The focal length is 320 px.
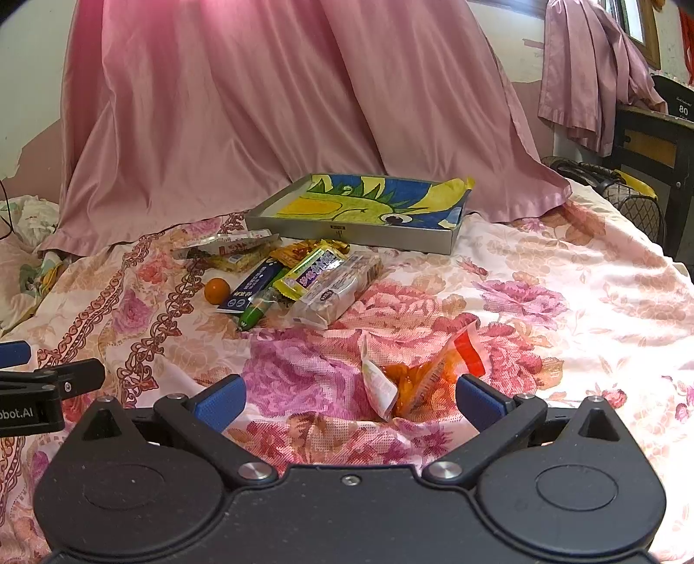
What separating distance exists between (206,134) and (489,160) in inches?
25.65

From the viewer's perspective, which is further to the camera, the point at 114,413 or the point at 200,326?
the point at 200,326

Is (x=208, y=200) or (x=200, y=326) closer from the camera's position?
(x=200, y=326)

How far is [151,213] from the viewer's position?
2.069 feet

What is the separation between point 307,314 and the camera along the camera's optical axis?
1.047 ft

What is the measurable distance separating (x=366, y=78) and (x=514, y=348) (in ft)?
1.878

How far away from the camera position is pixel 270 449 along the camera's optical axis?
8.59 inches

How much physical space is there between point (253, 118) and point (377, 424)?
64.8cm

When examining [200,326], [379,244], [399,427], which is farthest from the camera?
[379,244]

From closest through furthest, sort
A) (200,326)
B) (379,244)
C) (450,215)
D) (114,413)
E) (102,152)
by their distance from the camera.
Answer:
(114,413), (200,326), (379,244), (450,215), (102,152)

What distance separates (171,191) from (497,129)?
753 millimetres

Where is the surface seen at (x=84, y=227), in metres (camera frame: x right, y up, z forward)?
(-0.619, 0.166, 0.548)

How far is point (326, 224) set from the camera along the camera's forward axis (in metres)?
0.467

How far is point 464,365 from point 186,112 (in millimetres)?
792

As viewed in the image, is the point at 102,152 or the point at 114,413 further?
the point at 102,152

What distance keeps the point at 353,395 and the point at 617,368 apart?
0.270 m

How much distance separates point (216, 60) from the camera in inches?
20.02

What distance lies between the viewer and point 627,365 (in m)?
0.240

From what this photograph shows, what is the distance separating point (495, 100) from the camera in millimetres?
535

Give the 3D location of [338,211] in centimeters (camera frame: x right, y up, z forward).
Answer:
(-2.3, 16.3, 58.8)

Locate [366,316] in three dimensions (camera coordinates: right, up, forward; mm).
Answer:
(16, -18, 334)

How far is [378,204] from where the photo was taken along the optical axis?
60.0 cm

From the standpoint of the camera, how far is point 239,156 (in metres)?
0.693
